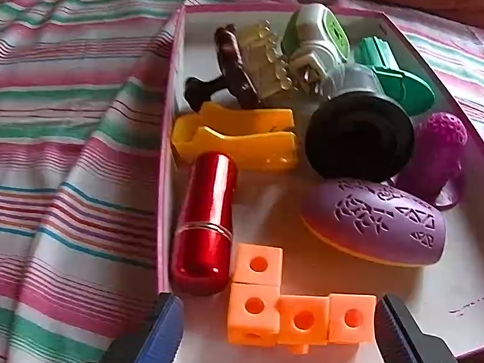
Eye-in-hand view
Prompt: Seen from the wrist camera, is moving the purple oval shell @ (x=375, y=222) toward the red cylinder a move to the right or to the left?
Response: left

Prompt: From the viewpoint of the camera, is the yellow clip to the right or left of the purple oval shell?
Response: left

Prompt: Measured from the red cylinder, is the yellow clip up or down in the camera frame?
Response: up

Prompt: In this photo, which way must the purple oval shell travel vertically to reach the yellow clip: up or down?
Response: up

